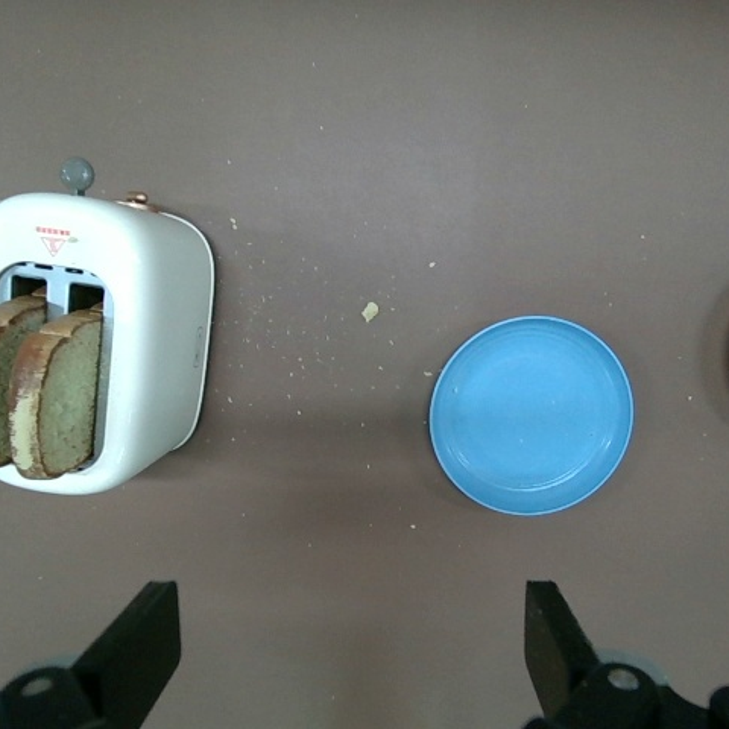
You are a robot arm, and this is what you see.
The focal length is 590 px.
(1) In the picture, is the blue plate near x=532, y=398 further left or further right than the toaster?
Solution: right
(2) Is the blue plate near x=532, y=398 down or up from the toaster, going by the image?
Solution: down
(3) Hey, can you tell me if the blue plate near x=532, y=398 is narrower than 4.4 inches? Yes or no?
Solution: No.
